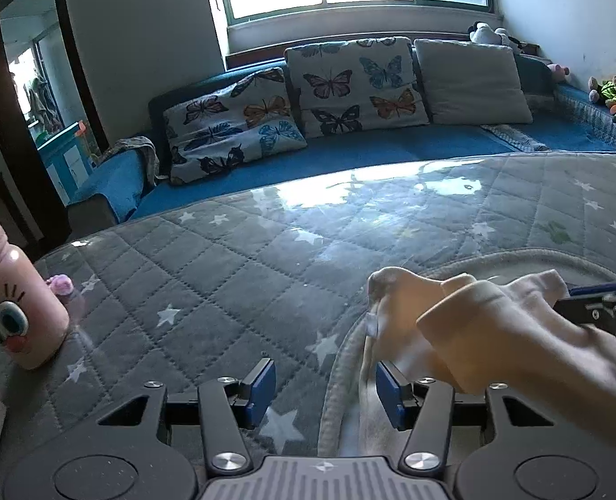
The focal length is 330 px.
**Question:** Camera-to-point <443, 221> range, in mm? No need to be exact. Leave out the unit.
**Answer:** 280

**Question:** What's the spatial distance between point <175, 341> and point <117, 110>, in mm? No need to be exact. Leave out the unit.
**Answer:** 1813

**Question:** Is point <175, 341> or point <495, 89> the nearer one?
**Answer:** point <175, 341>

**Question:** What's the range from the camera to point <332, 167>, in mm? No need to be exact. Leave out the unit.
**Answer:** 1175

**Question:** What's farther from the viewpoint: point <495, 217> or point <117, 110>?
**Answer:** point <117, 110>

**Question:** Where along the depth axis is point <223, 146>, counting from the camera, in mm? No need to be exact. Leave out the unit.
**Answer:** 1323

**Question:** Estimate the real-world distance between point <332, 167> and point <495, 89>. [mm] No need to be exact. Leave out the unit.
**Answer:** 1049

